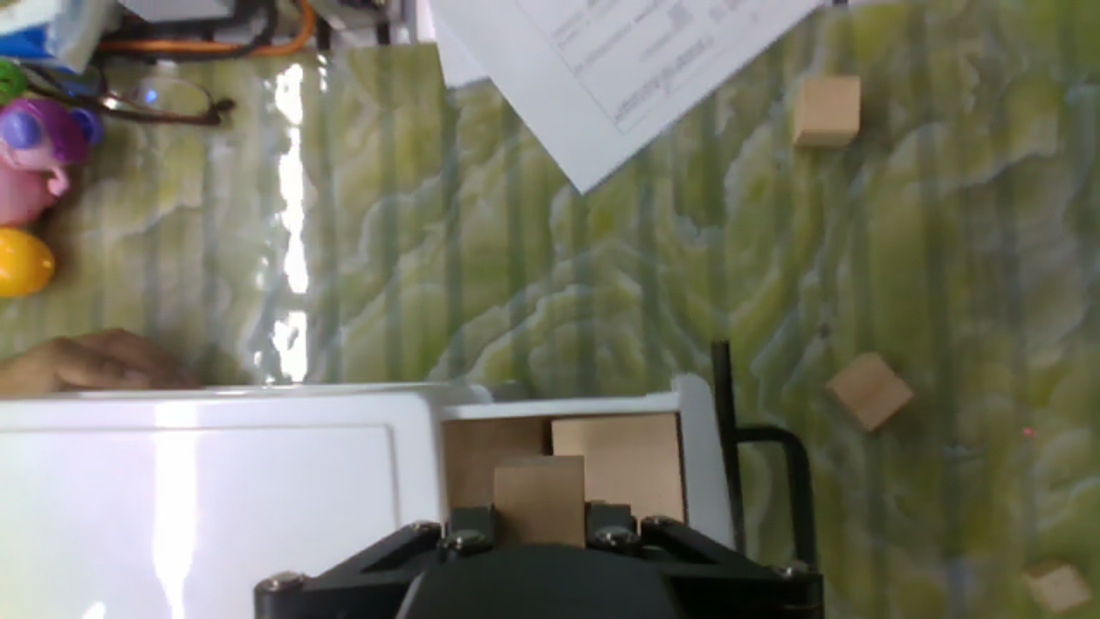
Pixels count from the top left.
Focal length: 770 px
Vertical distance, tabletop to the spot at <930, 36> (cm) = 0
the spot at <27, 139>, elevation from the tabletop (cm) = 6
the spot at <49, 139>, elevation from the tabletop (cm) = 5
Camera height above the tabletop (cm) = 51
